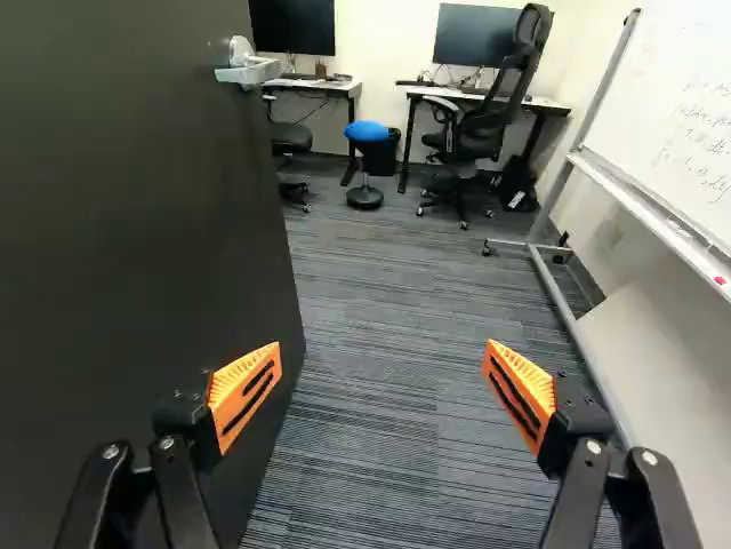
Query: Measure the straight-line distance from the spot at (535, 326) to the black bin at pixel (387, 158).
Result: 2.09 m
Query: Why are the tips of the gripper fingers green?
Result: The tips of the gripper fingers are orange, not green.
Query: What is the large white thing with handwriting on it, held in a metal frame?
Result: A whiteboard
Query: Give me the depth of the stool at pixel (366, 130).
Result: 1.83 m
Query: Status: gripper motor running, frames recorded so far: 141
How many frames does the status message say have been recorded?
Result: 141 frames
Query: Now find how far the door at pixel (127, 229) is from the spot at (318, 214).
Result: 1.92 m
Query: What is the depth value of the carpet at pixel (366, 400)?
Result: 1.06 m
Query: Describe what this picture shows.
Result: Two orange-tipped gripper fingers face into an office with a dark door on the left, desks with monitors, chairs and a blue-topped stool at the back, and a whiteboard on the right.
